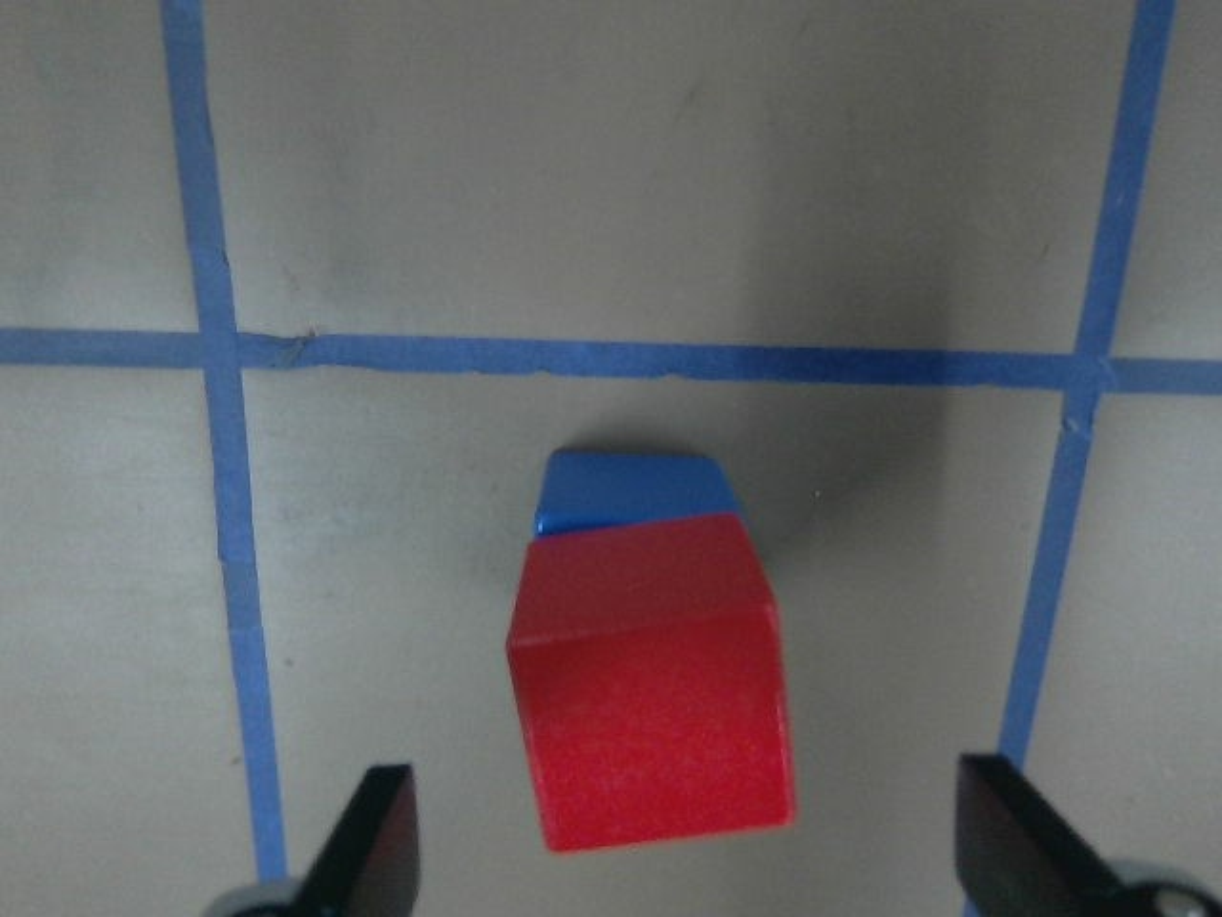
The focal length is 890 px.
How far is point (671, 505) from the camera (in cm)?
21.2
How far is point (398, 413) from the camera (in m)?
0.245
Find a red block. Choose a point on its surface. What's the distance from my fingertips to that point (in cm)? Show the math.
Where the fingertips would meet: at (680, 778), depth ≈ 16.0 cm
Red block: at (642, 631), depth ≈ 15.8 cm
Ahead = object depth − fingertip depth = 15.8 − 16.0 = -0.2 cm
Right of the fingertips ≈ -0.7 cm
Down from the fingertips ≈ -2.7 cm
Distance = √(ahead² + right² + down²) = √((-0.2)² + (-0.7)² + (-2.7)²) = 2.8 cm
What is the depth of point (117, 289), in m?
0.233
